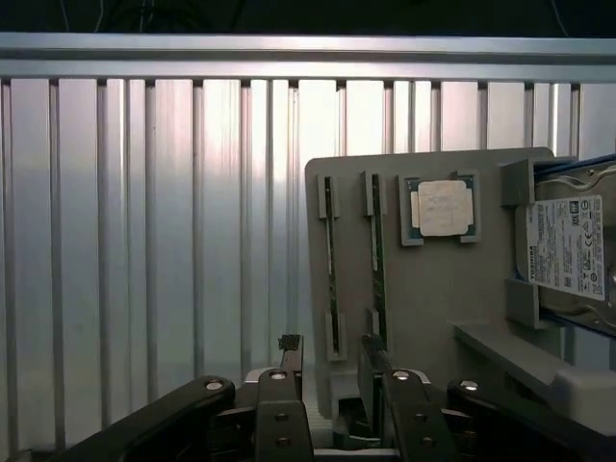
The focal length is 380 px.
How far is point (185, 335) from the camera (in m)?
0.320
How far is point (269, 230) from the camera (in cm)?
32.0
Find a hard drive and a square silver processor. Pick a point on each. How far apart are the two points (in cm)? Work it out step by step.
Hard drive: at (570, 248), depth ≈ 24.2 cm
Square silver processor: at (445, 207), depth ≈ 29.8 cm
Gap across the image ≈ 6.8 cm
Depth gap = 29.8 - 24.2 = 5.6 cm
Straight-line distance = √(gap across the image² + depth gap²) = √(6.8² + 5.6²) = 8.8 cm
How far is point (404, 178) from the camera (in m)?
0.301
